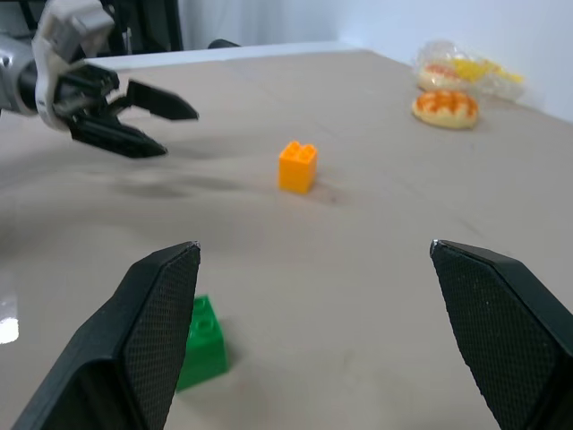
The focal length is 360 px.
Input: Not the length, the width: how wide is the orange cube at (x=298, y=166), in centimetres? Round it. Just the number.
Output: 4
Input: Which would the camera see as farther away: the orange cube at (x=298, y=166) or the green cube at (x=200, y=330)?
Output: orange cube
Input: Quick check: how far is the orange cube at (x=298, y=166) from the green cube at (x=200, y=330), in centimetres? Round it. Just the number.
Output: 19
